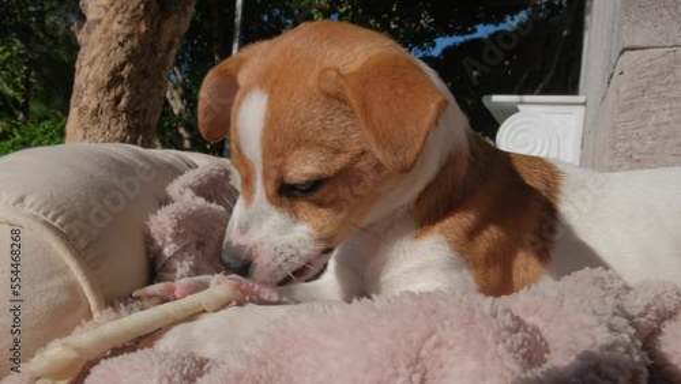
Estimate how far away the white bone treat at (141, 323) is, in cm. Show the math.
Edges: (30, 377), (230, 279)
Physical size ≈ 8.6 cm
Size in pixels = √((230 − 30)² + (377 − 279)²) = 223 px
Focal length ≈ 820 px
Distance = focal length × physical size / size in pixels = 820 × 8.6 / 223 = 31.6 cm
